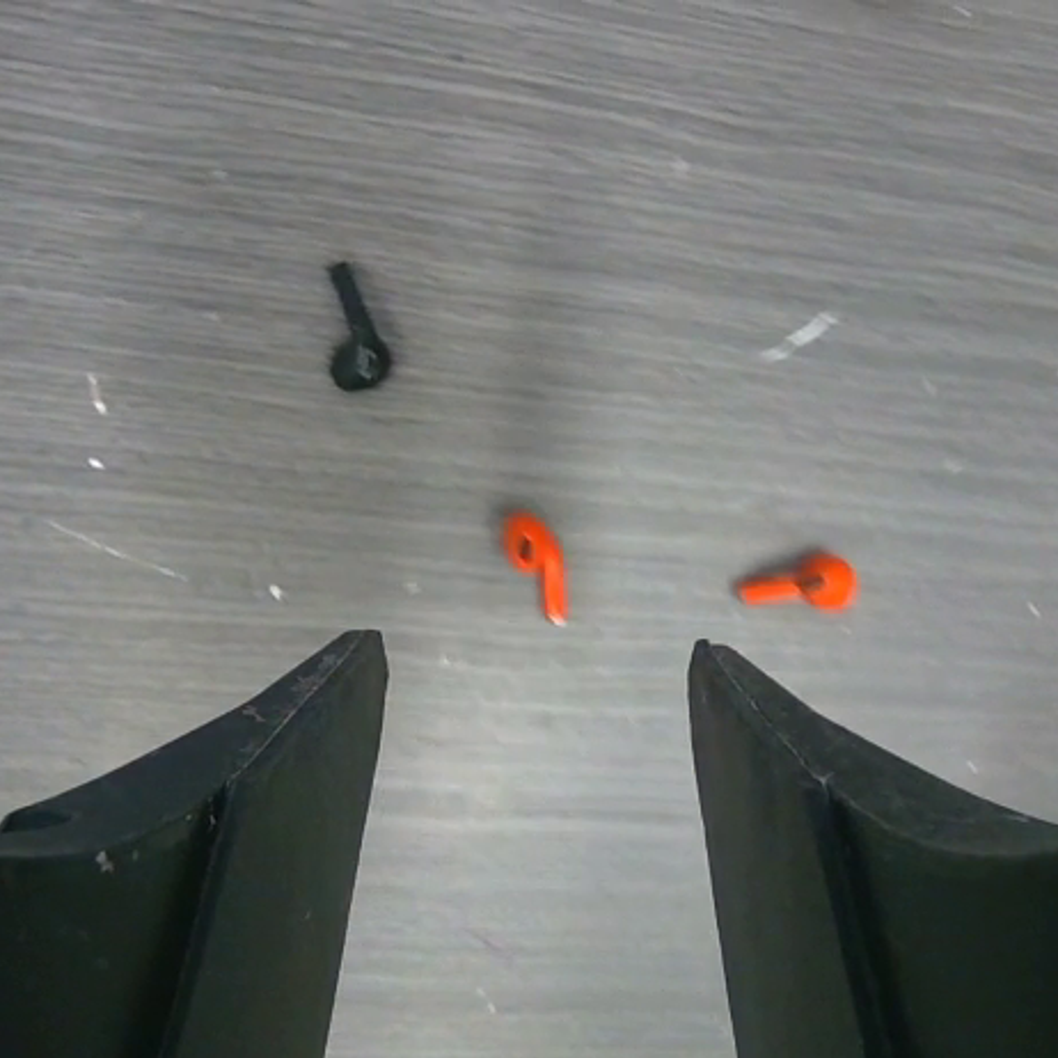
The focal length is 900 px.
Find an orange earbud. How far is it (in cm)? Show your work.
Pixel: (532, 548)
Edge pixels: (511, 516), (567, 600)
Size in pixels = √((567 - 511)² + (600 - 516)²) = 101 px
Physical size ≈ 2.8 cm
Depth = focal length · physical size / size in pixels = 900 · 2.8 / 101 = 25.0 cm
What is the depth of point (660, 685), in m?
0.261
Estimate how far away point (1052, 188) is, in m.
0.250
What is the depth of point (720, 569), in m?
0.257
